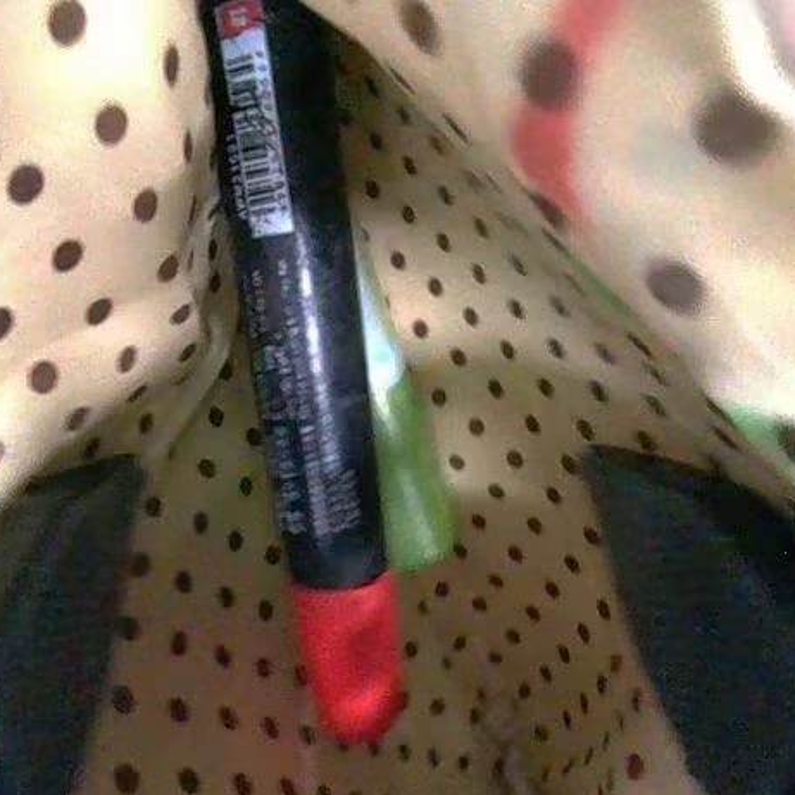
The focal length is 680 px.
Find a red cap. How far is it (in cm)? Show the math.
Location: (347, 638)
Endpoints: (307, 666), (397, 654)
Size in the image = √((397 − 307)² + (666 − 654)²) = 91 px
Real size ≈ 1.7 cm
Depth = focal length × real size ÷ size in the image = 680 × 1.7 ÷ 91 = 12.7 cm
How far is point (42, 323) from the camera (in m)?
0.079
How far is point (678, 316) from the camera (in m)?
0.063
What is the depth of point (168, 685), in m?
0.110
